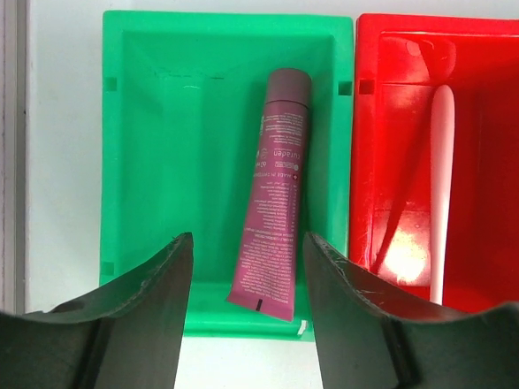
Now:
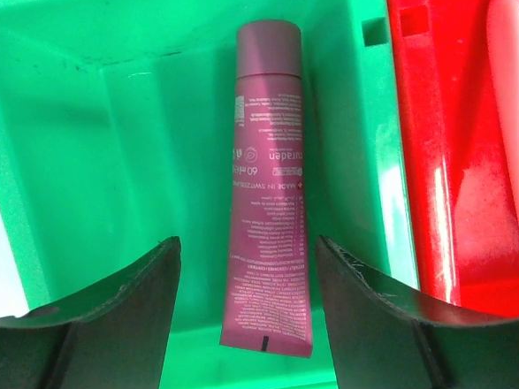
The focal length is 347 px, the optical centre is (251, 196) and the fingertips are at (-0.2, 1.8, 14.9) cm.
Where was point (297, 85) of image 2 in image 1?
[305, 111]
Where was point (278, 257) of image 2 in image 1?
[274, 229]
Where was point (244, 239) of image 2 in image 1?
[254, 214]
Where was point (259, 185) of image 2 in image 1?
[266, 174]
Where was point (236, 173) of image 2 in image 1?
[255, 167]
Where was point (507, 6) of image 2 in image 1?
[445, 97]
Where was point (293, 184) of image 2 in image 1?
[289, 174]
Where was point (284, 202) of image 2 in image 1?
[281, 187]
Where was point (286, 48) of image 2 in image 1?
[300, 88]
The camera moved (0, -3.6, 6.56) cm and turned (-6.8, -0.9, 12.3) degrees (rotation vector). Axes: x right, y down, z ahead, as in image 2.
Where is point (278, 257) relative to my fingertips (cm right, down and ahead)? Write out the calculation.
Match in image 1: (274, 229)
Lens distortion: small
With the camera's turn undone = (274, 229) rotated by (6.8, 0.9, -12.3) degrees = (281, 182)
Parallax in y = 182 − 257 = -75 px
Pixels from centre = 182 − 196 = -14 px
Depth = (focal length × move down − pixels from centre × move ahead) / parallax = (347 × (-3.6) − (-14) × 6.56) / (-75) = (-1249.2 − (-91.84)) / (-75) = -1157.36 / (-75) = 15.4 cm
Right of the camera = (x − centre x) × depth / focal length = (278 − 251) × 15.4 / 347 = 1.2 cm
Down from the camera = (y − centre y) × depth / focal length = (257 − 196) × 15.4 / 347 = 2.7 cm
From the fingertips = (right, down, depth) − fingertips = (1.2, 2.7, 15.4) − (-0.2, 1.8, 14.9) = (1.4, 0.9, 0.5) cm
Would closing now pinch that exact spot? maybe
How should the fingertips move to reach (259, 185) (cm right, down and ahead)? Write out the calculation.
Match in image 1: (266, 174)
Lens distortion: small
With the camera's turn undone = (266, 174) rotated by (6.8, 0.9, -12.3) degrees = (262, 129)
Parallax in y = 129 − 185 = -56 px
Pixels from centre = 129 − 196 = -67 px
Depth = (focal length × move down − pixels from centre × move ahead) / parallax = (347 × (-3.6) − (-67) × 6.56) / (-56) = (-1249.2 − (-439.52)) / (-56) = -809.68 / (-56) = 14.5 cm
Right of the camera = (x − centre x) × depth / focal length = (259 − 251) × 14.5 / 347 = 0.3 cm
Down from the camera = (y − centre y) × depth / focal length = (185 − 196) × 14.5 / 347 = -0.5 cm
From the fingertips = (right, down, depth) − fingertips = (0.3, -0.5, 14.5) − (-0.2, 1.8, 14.9) = (0.5, -2.3, -0.4) cm
Would closing now pinch that exact spot? maybe
